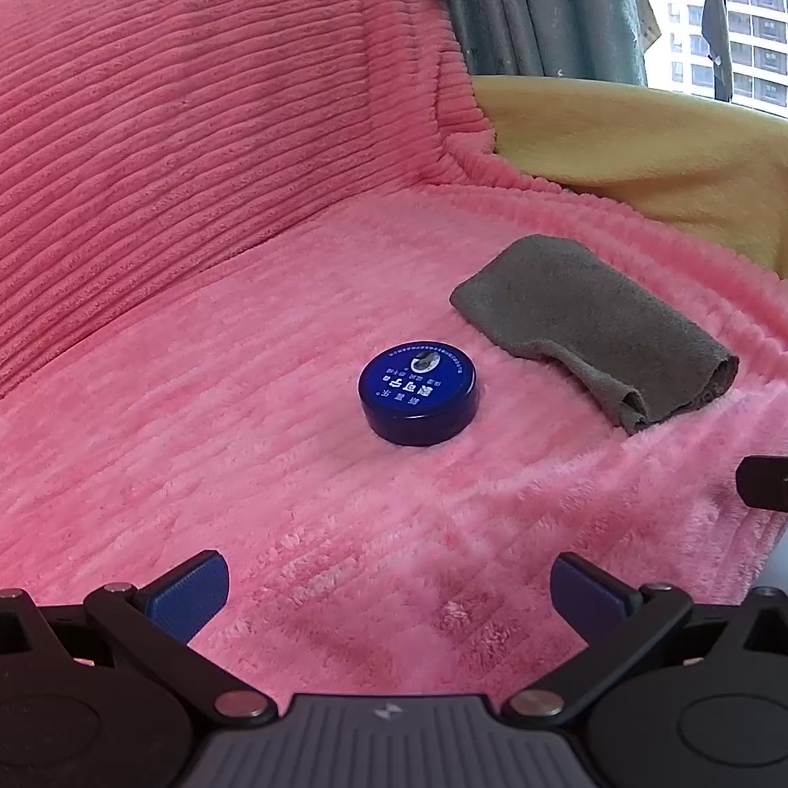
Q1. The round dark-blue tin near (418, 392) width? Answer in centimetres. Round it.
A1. approx. 6 centimetres

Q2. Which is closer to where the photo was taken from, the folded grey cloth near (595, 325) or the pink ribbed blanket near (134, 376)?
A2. the folded grey cloth

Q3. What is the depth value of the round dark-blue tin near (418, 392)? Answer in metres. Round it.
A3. approx. 0.27 metres

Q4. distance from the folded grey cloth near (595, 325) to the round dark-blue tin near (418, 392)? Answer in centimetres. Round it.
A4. approx. 12 centimetres

